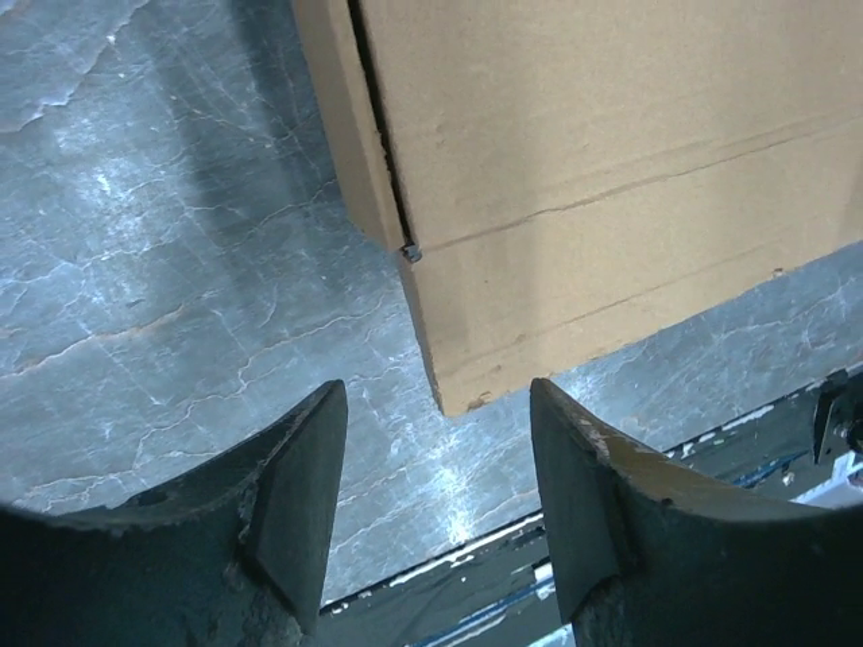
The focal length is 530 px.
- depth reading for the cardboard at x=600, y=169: 0.16 m
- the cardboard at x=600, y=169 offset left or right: right 0.05 m
